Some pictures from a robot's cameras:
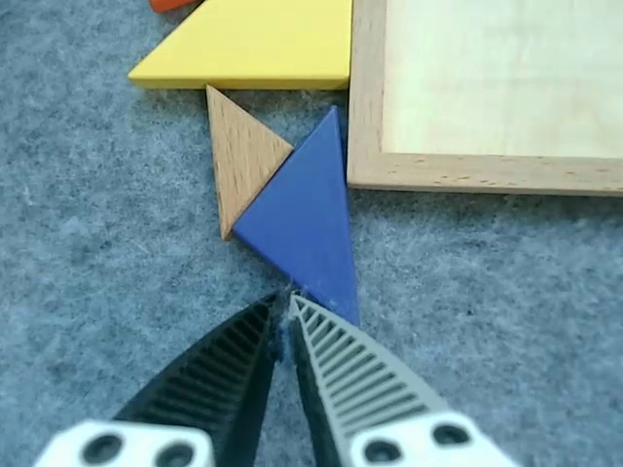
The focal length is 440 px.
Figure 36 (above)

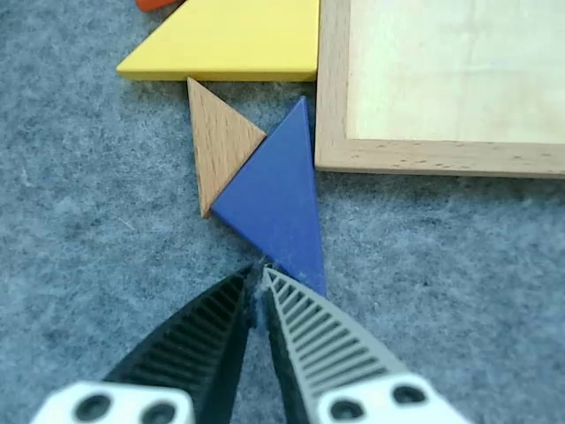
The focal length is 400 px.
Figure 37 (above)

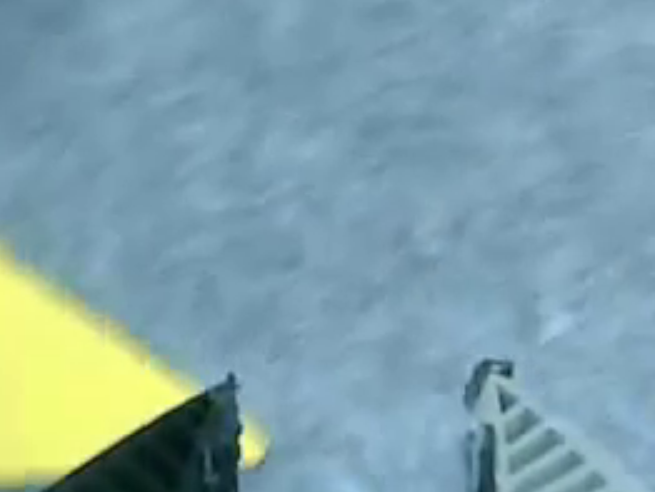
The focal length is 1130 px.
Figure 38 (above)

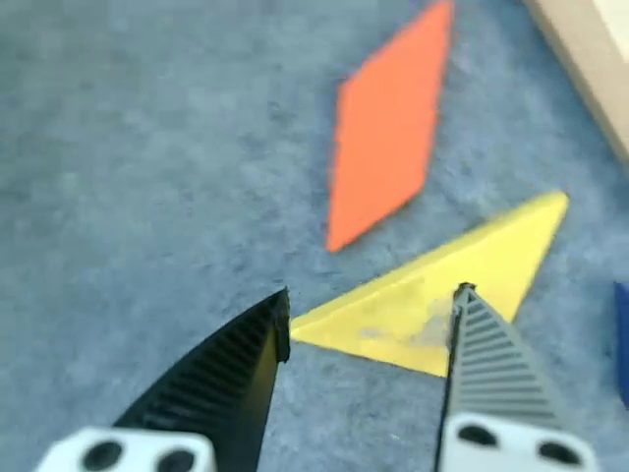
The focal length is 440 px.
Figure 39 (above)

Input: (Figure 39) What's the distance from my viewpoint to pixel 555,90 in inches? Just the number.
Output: 4.7
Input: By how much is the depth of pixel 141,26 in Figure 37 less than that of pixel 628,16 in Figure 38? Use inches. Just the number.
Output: 1.8
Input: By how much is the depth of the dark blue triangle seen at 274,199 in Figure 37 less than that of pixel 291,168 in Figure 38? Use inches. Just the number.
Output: 3.0
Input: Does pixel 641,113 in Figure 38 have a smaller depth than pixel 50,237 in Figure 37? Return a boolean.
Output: false
